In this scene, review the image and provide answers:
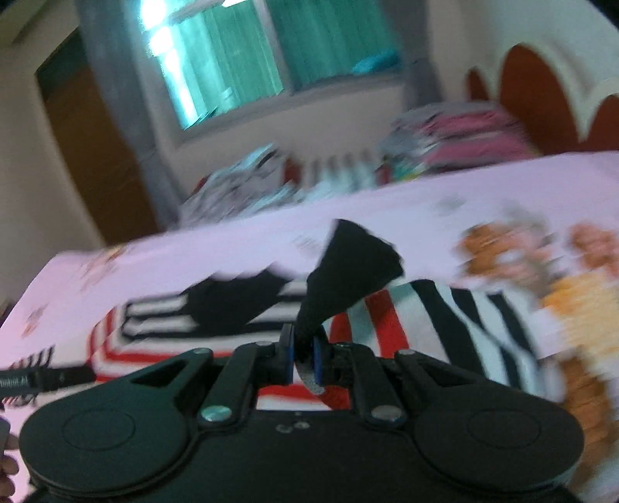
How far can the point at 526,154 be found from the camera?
70.9 centimetres

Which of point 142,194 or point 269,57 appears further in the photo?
point 142,194

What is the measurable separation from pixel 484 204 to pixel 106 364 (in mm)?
601

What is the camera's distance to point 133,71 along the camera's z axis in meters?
1.399

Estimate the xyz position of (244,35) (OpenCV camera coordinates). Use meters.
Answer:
(-0.407, -1.536, 1.450)

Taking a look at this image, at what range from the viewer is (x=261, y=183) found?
139.9 cm

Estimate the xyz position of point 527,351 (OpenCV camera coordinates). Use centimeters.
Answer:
(19.4, 7.7, 18.8)

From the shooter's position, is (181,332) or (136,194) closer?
(181,332)

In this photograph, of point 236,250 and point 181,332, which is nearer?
point 181,332

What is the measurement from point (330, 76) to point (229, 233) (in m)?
1.690

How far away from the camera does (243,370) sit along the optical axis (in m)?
0.077

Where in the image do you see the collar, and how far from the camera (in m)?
(231, 302), 0.358 m

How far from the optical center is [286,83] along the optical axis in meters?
1.588

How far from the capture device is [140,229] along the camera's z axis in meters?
2.098

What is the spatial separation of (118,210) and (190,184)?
2.493 ft

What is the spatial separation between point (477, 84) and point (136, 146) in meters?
2.228

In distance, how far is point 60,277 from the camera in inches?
24.83

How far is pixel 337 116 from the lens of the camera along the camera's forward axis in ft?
5.348
